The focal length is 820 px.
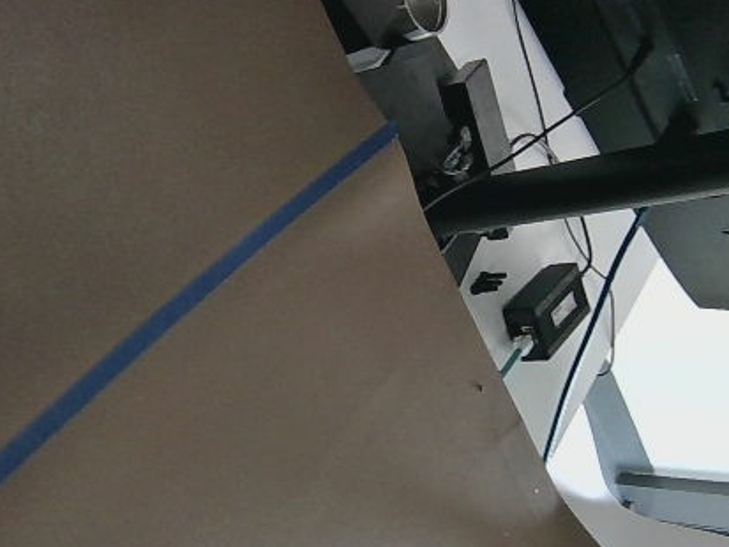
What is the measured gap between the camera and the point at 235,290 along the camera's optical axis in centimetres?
40.0

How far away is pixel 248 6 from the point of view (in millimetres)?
417

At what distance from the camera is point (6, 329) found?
0.318 m

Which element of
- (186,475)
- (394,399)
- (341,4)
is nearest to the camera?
(186,475)

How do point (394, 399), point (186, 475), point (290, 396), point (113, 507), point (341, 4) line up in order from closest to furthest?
point (113, 507) < point (186, 475) < point (290, 396) < point (394, 399) < point (341, 4)

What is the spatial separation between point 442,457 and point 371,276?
128mm

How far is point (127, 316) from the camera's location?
0.356 meters

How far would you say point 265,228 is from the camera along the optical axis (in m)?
0.416

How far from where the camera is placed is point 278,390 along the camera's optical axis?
0.415 metres

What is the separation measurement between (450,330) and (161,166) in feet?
0.736

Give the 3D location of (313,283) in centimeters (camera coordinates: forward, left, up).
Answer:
(43.7, 2.7, -0.5)

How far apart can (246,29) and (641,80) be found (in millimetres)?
284

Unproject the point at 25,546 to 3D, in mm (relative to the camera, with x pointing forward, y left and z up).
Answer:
(318, 131, -106)

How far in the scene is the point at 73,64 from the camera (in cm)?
34.6

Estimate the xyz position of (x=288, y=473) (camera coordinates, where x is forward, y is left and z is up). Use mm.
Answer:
(416, 39, -102)

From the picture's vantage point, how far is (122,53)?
0.364 meters

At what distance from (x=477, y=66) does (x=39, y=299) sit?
447mm

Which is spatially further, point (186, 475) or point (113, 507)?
point (186, 475)

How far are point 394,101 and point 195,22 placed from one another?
0.221m

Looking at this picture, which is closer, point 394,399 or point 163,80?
point 163,80

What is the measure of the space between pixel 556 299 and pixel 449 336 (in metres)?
0.262

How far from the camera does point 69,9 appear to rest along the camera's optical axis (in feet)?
1.138

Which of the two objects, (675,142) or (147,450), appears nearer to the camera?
(147,450)
